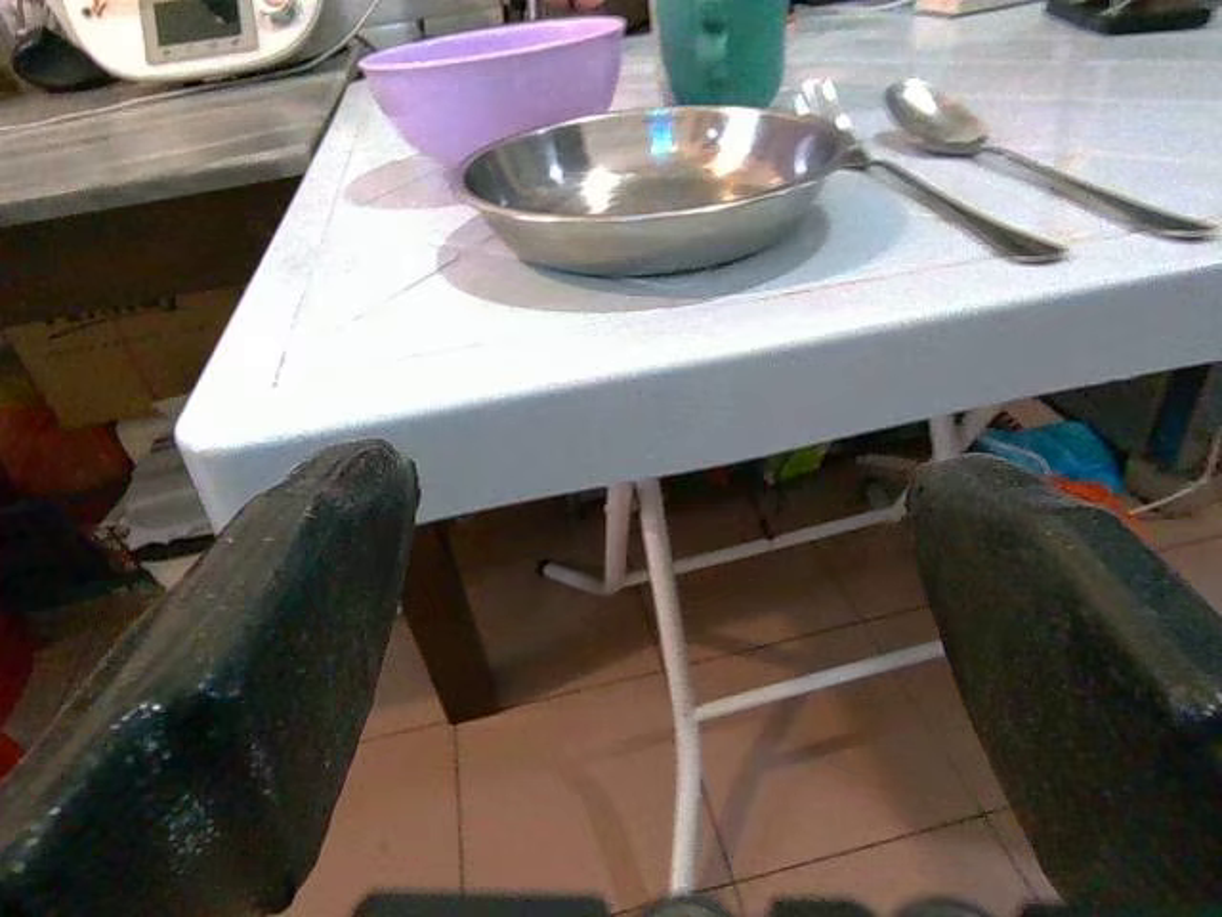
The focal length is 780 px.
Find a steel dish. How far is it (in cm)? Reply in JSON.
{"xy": [650, 182], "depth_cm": 35.6}
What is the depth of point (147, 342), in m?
1.054
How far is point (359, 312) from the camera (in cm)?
28.8
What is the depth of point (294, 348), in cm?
26.7
